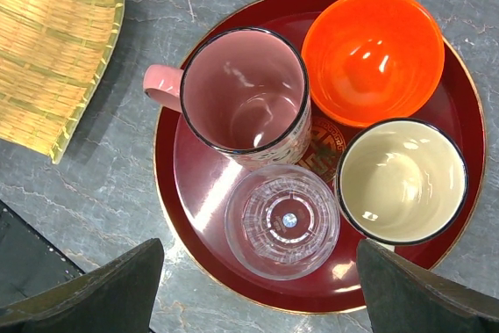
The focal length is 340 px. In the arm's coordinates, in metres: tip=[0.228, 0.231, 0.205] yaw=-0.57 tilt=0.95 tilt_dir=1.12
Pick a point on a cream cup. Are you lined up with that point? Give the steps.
Cream cup: pixel (402, 172)
Going straight down, the gripper lands at: (292, 235)
Error right in the image ≈ 0.101 m
Error up in the image ≈ 0.056 m
Image right, in the arm's axes = (cos(yaw), sin(yaw)) = (cos(-0.57), sin(-0.57)) = (0.842, -0.540)
Image up, in the arm's axes = (-sin(yaw), cos(yaw)) = (0.540, 0.842)
Move = error right × image right + error up × image up = 0.101 × (0.842, -0.540) + 0.056 × (0.540, 0.842) = (0.115, -0.007) m
New position = tip + move = (0.228, 0.231) + (0.115, -0.007) = (0.343, 0.224) m
Length of the move = √(0.115² + (-0.007)²) = 0.115 m
Lined up (within 0.02 m)? 0.115 ≥ 0.02, so no
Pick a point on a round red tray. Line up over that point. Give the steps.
Round red tray: pixel (196, 177)
Going straight down, the gripper lands at: (292, 235)
Error right in the image ≈ -0.097 m
Error up in the image ≈ 0.059 m
Image right, in the arm's axes = (cos(yaw), sin(yaw)) = (cos(-0.57), sin(-0.57)) = (0.842, -0.540)
Image up, in the arm's axes = (-sin(yaw), cos(yaw)) = (0.540, 0.842)
Move = error right × image right + error up × image up = -0.097 × (0.842, -0.540) + 0.059 × (0.540, 0.842) = (-0.050, 0.102) m
New position = tip + move = (0.228, 0.231) + (-0.050, 0.102) = (0.178, 0.333) m
Length of the move = √((-0.050)² + 0.102²) = 0.114 m
Already lined up (within 0.02 m)? 0.114 ≥ 0.02, so no
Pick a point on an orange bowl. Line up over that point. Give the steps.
Orange bowl: pixel (373, 49)
Going straight down, the gripper lands at: (292, 235)
Error right in the image ≈ 0.074 m
Error up in the image ≈ 0.160 m
Image right, in the arm's axes = (cos(yaw), sin(yaw)) = (cos(-0.57), sin(-0.57)) = (0.842, -0.540)
Image up, in the arm's axes = (-sin(yaw), cos(yaw)) = (0.540, 0.842)
Move = error right × image right + error up × image up = 0.074 × (0.842, -0.540) + 0.160 × (0.540, 0.842) = (0.149, 0.095) m
New position = tip + move = (0.228, 0.231) + (0.149, 0.095) = (0.377, 0.326) m
Length of the move = √(0.149² + 0.095²) = 0.177 m
Already lined up (within 0.02 m)? 0.177 ≥ 0.02, so no
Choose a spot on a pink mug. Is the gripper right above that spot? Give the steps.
Pink mug: pixel (240, 93)
Going straight down, the gripper lands at: (292, 235)
Error right in the image ≈ -0.040 m
Error up in the image ≈ 0.126 m
Image right, in the arm's axes = (cos(yaw), sin(yaw)) = (cos(-0.57), sin(-0.57)) = (0.842, -0.540)
Image up, in the arm's axes = (-sin(yaw), cos(yaw)) = (0.540, 0.842)
Move = error right × image right + error up × image up = -0.040 × (0.842, -0.540) + 0.126 × (0.540, 0.842) = (0.034, 0.128) m
New position = tip + move = (0.228, 0.231) + (0.034, 0.128) = (0.262, 0.359) m
Length of the move = √(0.034² + 0.128²) = 0.132 m
Lined up (within 0.02 m)? 0.132 ≥ 0.02, so no
